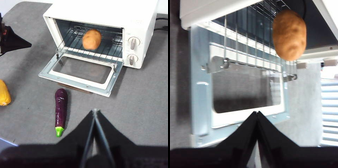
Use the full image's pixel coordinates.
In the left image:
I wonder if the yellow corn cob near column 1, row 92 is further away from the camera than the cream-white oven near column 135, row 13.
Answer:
Yes.
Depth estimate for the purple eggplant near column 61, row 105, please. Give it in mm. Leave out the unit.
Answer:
546
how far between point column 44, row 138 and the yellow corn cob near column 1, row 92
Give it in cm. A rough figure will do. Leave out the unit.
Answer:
25
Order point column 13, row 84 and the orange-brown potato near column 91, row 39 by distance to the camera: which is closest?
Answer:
orange-brown potato near column 91, row 39
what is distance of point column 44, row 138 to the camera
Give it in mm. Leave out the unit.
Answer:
530
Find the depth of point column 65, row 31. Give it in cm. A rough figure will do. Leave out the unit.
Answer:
66
